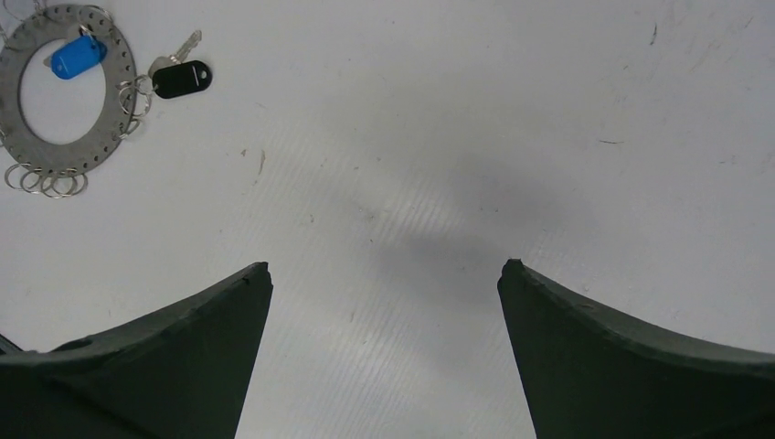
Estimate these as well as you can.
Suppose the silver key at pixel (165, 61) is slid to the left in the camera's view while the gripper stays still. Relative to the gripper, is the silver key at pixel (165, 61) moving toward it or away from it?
Away from it
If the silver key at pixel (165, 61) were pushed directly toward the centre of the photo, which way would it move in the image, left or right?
Right
